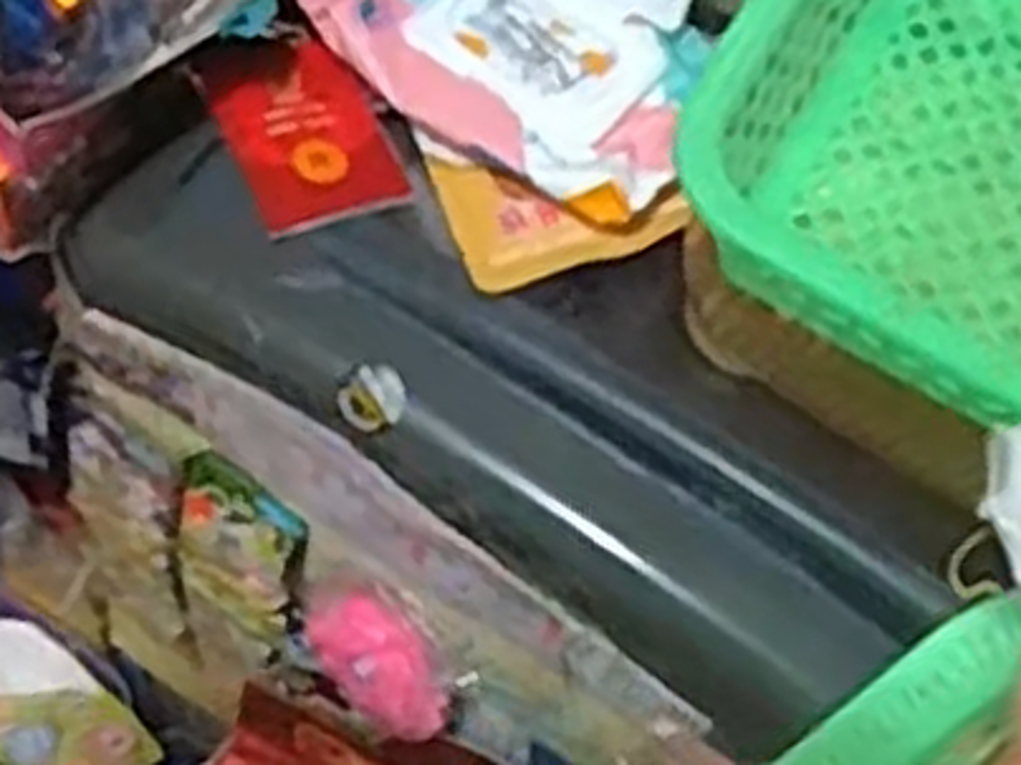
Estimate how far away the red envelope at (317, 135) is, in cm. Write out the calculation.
Endpoints: (258, 40), (350, 219)
Physical size ≈ 8.2 cm
Size in pixels = √((350 - 258)² + (219 - 40)²) = 201 px
Focal length ≈ 1760 px
Depth = focal length × physical size / size in pixels = 1760 × 8.2 / 201 = 71.8 cm
